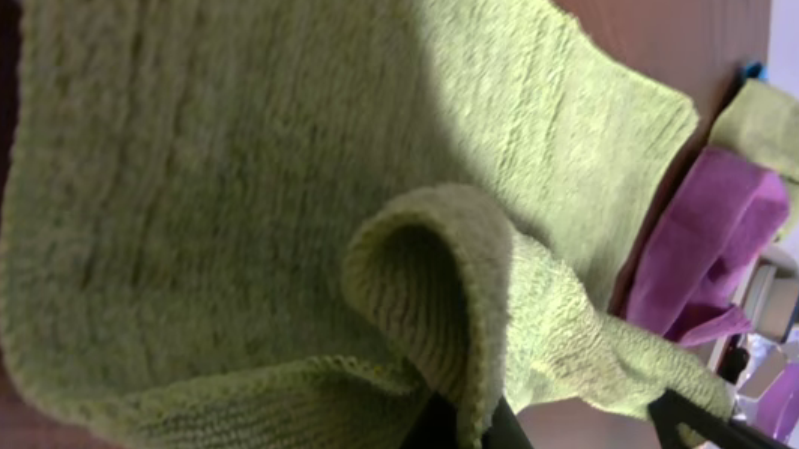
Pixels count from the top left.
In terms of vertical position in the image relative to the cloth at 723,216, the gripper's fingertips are further down.
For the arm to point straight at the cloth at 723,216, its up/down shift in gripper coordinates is 6.9 cm down.
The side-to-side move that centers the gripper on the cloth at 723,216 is 19.3 cm right.
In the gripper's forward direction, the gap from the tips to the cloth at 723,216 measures 25.9 cm.
